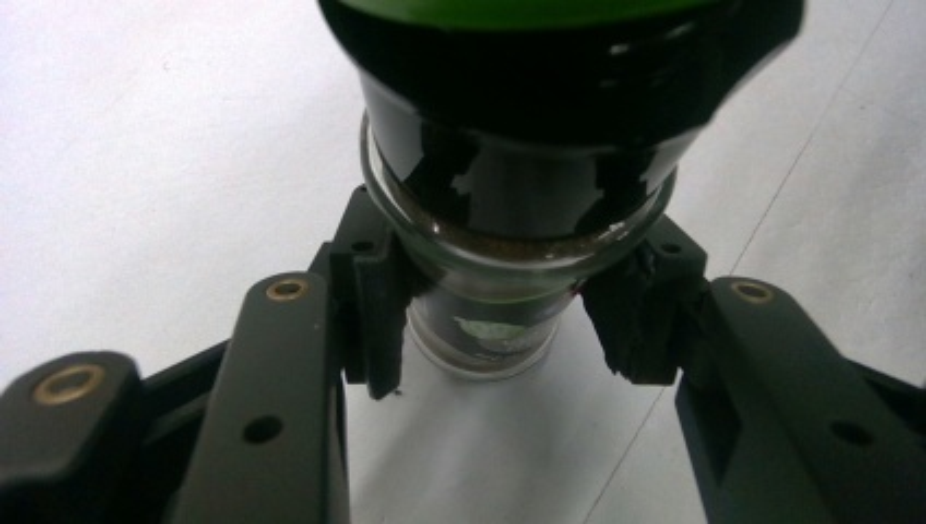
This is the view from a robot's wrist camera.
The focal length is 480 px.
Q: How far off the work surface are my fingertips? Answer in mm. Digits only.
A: 32
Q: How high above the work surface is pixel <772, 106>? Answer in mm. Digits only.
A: 0
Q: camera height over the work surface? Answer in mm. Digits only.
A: 128
